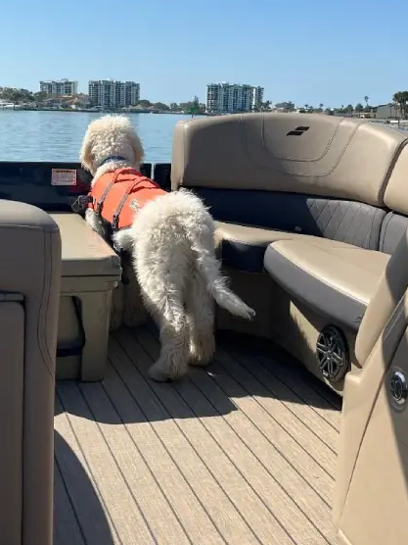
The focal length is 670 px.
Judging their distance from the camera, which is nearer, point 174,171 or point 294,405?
point 294,405

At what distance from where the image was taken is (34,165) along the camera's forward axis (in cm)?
459

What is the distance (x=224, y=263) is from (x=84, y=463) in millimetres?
1733

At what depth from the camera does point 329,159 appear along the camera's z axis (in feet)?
15.0

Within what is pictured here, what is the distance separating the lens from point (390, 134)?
4.26m

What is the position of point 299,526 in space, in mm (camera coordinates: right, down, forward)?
(334, 887, 2366)

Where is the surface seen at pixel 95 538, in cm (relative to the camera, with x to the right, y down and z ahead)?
(-36, 88, 223)

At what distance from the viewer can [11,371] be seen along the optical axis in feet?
4.23

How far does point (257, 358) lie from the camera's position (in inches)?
156

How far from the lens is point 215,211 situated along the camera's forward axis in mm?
4745

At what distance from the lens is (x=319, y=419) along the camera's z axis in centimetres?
322

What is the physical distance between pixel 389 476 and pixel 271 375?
1765mm

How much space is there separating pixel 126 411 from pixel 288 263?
1175 millimetres

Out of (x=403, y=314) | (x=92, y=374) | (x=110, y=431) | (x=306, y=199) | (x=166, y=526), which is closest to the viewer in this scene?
(x=403, y=314)

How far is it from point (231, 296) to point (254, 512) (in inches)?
46.1

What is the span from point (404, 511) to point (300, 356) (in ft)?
6.01

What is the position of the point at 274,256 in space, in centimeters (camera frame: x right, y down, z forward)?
(40, -9, 379)

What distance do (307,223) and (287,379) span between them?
1360mm

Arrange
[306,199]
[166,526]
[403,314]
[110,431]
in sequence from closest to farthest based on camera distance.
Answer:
1. [403,314]
2. [166,526]
3. [110,431]
4. [306,199]

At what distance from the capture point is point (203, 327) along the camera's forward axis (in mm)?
3631

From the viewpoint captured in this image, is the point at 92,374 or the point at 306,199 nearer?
the point at 92,374

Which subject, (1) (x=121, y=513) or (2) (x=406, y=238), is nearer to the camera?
(2) (x=406, y=238)

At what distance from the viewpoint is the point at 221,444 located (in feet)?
9.58
